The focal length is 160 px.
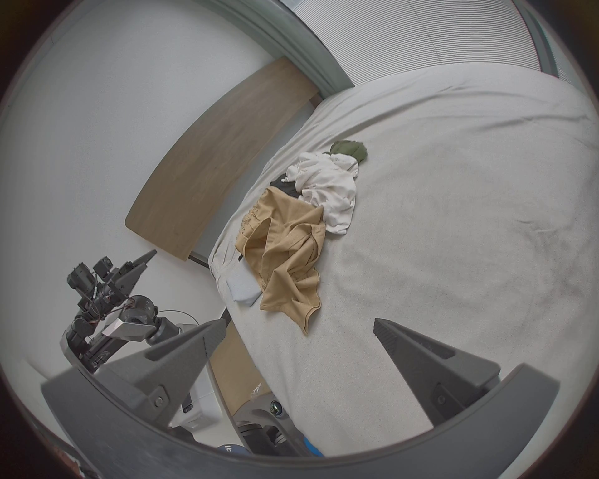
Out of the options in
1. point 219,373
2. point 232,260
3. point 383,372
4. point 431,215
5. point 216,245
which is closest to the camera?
point 383,372

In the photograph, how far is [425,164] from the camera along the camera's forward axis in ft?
0.86

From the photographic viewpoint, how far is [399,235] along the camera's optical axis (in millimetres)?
247

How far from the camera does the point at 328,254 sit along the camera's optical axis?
0.33 meters

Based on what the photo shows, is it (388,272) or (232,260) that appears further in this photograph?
(232,260)

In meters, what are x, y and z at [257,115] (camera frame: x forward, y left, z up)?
(0.809, 0.248, 0.756)

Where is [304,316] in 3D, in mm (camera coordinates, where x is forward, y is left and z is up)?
(255, -9, -128)

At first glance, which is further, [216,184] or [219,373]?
[219,373]

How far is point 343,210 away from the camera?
33.1 centimetres

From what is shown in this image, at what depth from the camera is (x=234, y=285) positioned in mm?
429

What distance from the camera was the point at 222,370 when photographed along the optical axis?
0.94 m

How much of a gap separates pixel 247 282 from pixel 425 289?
1.304ft

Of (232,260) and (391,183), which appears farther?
(232,260)

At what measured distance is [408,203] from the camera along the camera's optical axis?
25.9 cm

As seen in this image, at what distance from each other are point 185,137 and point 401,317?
3.524ft

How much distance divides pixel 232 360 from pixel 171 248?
0.86 m

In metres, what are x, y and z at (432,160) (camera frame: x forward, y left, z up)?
(0.252, -0.277, 0.166)

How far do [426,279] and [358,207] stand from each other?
201 millimetres

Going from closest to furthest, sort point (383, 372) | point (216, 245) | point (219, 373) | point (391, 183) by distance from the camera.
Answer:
point (383, 372) < point (391, 183) < point (216, 245) < point (219, 373)

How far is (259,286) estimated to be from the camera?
39.7 cm

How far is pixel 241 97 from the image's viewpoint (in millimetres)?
728

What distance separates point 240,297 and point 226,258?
350 mm

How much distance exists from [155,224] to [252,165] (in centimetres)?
64.1
